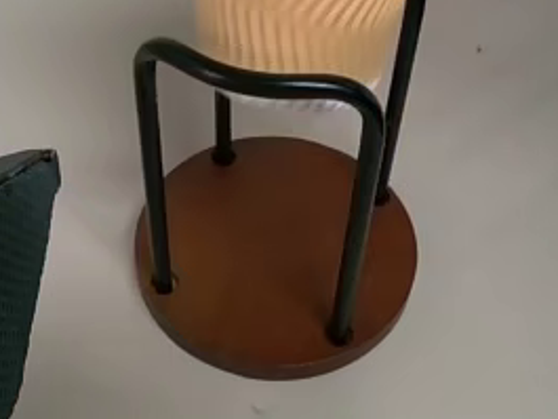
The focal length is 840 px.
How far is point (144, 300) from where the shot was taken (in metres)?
0.296

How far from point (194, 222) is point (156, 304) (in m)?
0.037

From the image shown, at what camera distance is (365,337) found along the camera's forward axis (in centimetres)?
28.5

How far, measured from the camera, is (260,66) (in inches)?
9.82

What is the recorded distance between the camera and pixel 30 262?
0.310 ft

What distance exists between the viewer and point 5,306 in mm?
85

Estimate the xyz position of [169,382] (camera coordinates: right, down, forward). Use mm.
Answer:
(-36, 57, 281)

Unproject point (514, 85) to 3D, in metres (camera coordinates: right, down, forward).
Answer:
(0.108, -0.058, 0.382)

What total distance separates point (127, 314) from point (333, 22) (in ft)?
0.421

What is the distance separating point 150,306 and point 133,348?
0.61 inches

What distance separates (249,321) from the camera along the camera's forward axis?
28.9cm

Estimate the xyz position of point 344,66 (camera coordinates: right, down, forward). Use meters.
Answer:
(0.020, -0.044, 0.249)

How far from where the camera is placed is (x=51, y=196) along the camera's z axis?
10.4 cm

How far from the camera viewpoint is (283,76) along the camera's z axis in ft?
0.639

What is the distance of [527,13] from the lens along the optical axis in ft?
1.362
